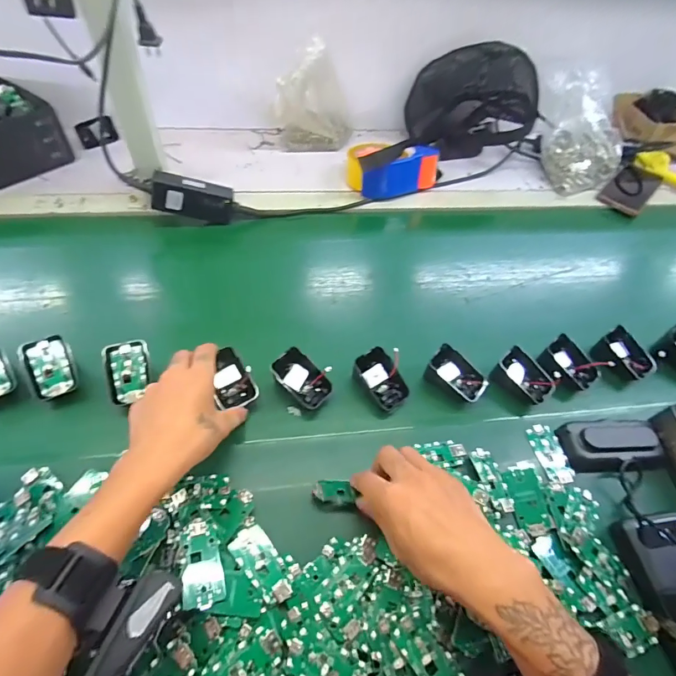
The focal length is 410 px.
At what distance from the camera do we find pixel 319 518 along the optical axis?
407 millimetres

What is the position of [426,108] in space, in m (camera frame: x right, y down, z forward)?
(0.174, -0.452, 0.807)

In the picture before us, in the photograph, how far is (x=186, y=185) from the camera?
595mm

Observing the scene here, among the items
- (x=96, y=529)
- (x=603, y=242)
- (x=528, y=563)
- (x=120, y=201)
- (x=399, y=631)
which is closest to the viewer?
(x=96, y=529)

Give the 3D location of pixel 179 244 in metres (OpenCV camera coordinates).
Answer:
(-0.262, -0.153, 0.670)

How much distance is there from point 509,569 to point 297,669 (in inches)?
6.96

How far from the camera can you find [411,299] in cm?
90.1

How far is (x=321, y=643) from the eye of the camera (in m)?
0.32

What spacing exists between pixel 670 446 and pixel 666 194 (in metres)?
0.60

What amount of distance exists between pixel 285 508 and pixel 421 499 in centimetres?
15.3

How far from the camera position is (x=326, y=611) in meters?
0.34

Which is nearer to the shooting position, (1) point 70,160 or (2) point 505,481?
(2) point 505,481

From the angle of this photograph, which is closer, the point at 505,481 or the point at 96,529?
the point at 96,529

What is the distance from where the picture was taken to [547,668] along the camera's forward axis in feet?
0.84

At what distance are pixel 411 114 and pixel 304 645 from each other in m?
0.86

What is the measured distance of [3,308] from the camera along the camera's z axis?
1.699ft

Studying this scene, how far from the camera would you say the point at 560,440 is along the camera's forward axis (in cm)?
44.7

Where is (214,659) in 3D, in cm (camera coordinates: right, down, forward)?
(-9.6, 24.9, 31.4)

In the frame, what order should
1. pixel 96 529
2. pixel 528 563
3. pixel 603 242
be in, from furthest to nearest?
pixel 603 242 > pixel 528 563 > pixel 96 529

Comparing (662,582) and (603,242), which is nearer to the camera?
(662,582)

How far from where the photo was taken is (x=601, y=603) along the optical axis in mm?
363

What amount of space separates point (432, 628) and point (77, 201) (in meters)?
0.74

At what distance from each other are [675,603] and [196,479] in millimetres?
436
